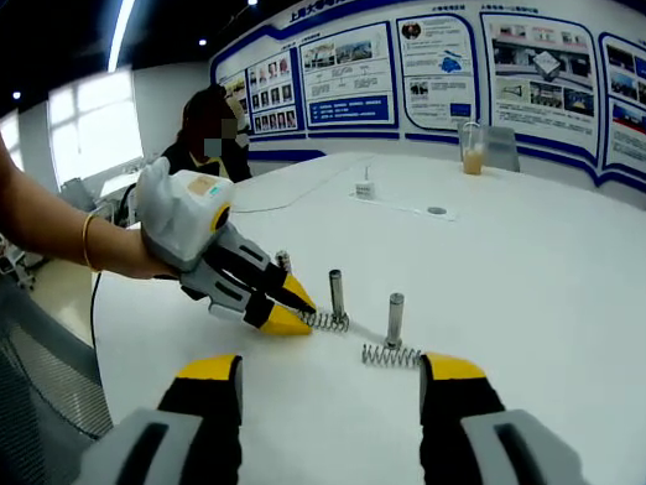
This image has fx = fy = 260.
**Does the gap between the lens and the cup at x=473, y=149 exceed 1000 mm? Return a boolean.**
False

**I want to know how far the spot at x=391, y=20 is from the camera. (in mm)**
Roughly 1628 mm from the viewpoint.

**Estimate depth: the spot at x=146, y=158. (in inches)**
Somewhere near 144.4 in.

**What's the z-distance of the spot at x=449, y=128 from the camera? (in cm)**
Maybe 183.8 cm.

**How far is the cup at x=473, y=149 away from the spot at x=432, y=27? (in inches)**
67.0 in or so.

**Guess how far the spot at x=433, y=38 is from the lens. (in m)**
Estimated at 1.503 m.

